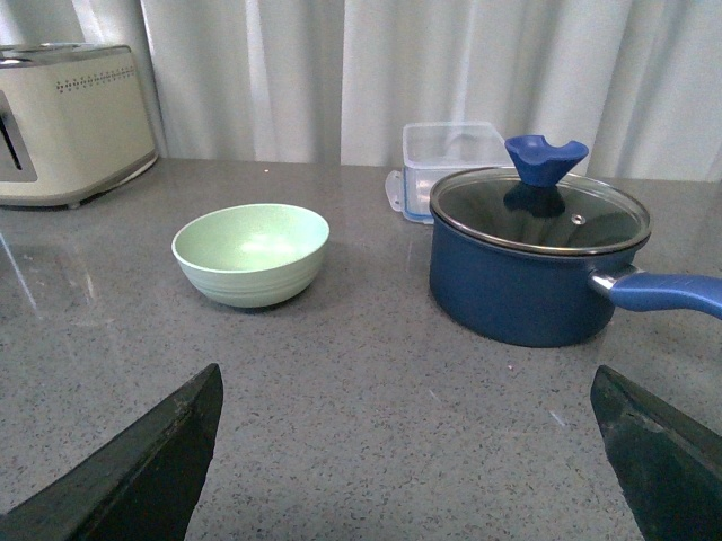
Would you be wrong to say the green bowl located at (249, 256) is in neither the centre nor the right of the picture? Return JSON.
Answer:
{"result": "no"}
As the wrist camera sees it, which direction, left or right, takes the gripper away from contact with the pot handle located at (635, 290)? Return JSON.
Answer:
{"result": "left"}
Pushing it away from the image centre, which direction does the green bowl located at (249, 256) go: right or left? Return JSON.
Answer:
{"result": "left"}
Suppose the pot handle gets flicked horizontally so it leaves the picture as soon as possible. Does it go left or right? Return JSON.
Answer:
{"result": "right"}
